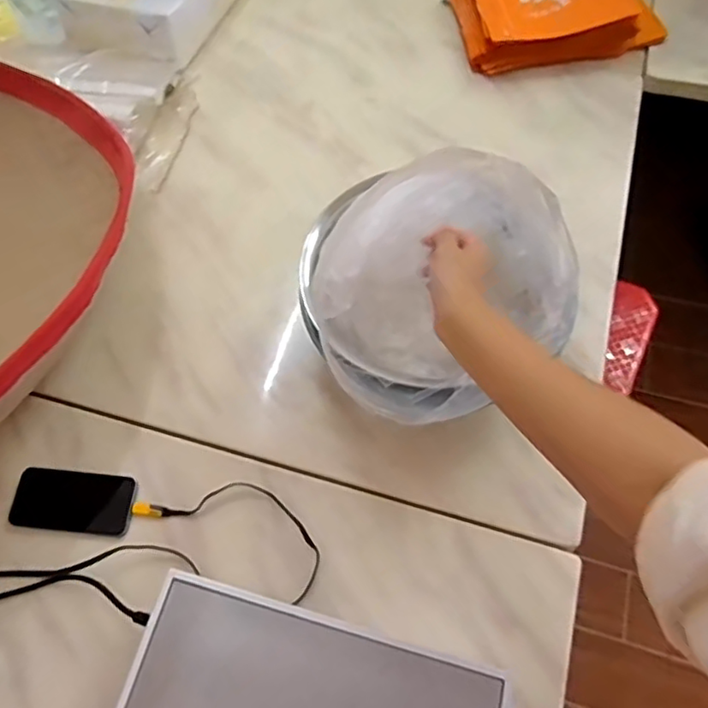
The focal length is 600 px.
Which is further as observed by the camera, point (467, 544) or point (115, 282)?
point (115, 282)

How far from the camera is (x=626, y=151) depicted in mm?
904

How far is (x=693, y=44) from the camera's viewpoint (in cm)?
109.6

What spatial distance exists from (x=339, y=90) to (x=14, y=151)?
20.78 inches

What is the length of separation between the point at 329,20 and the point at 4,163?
0.619 metres

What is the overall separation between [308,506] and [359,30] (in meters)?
0.860

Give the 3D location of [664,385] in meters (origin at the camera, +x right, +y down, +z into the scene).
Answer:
(0.764, 0.078, 1.509)

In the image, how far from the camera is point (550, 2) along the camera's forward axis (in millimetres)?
1012

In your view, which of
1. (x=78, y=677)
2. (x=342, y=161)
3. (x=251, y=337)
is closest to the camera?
(x=78, y=677)

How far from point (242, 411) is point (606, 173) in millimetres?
616

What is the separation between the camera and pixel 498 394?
0.487m

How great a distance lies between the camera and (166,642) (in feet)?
1.694

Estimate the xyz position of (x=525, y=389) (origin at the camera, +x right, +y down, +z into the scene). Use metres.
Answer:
(0.132, 0.027, 0.469)

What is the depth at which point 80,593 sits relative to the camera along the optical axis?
66.2 cm

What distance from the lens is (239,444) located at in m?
0.739

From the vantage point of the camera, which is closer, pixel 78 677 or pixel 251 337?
pixel 78 677

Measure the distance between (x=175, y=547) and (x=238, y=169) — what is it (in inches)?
22.14

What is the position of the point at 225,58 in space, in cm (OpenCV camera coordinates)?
(-23.0, -52.7, 106.7)

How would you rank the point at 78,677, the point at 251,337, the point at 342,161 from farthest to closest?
the point at 342,161 → the point at 251,337 → the point at 78,677

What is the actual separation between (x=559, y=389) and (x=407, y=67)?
0.774 m

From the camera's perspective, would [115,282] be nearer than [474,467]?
No

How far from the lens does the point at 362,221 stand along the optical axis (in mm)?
575

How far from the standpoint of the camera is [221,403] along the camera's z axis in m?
0.762
